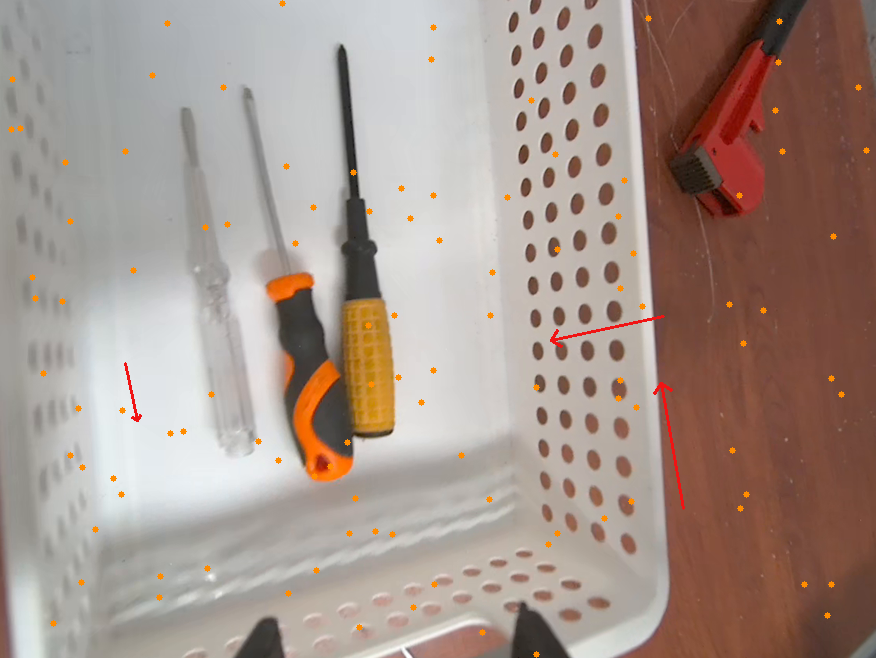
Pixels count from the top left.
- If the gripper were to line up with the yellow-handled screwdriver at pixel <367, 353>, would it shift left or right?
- Left!
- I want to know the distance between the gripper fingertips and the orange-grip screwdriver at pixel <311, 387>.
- The gap is 12.9 centimeters.
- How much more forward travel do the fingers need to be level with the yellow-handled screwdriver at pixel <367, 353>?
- 13.5 centimeters more.
